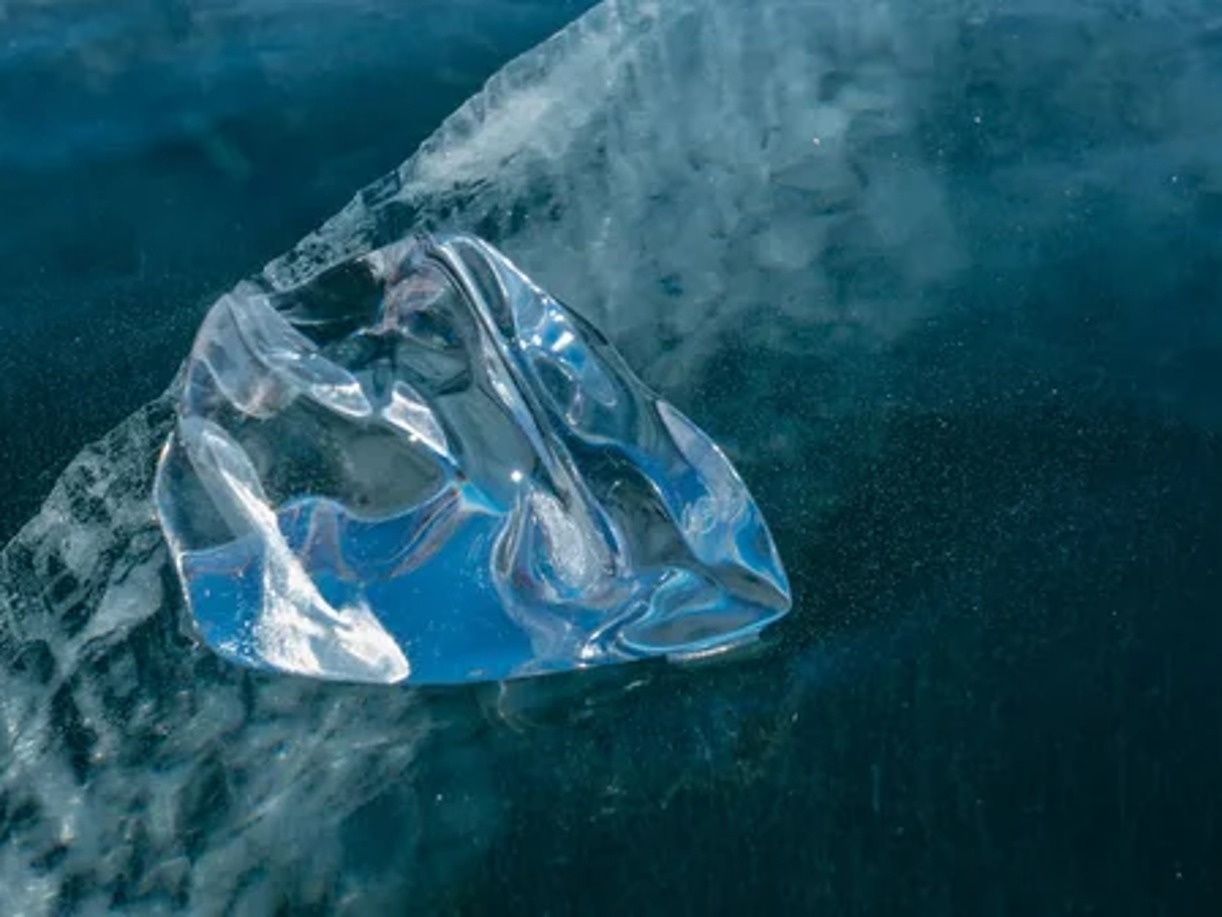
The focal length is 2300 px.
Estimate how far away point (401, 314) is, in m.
1.21
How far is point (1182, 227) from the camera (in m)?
1.29
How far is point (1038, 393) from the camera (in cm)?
119.3
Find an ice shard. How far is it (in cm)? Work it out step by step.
Location: (447, 482)
Edges: (180, 423), (779, 564)
Size in the image = sqrt((779 - 180)**2 + (564 - 423)**2) = 615 px
True size ~ 30.0 cm
Distance from the camera = focal length * true size / size in the image = 2300 * 30.0 / 615 = 112.2 cm
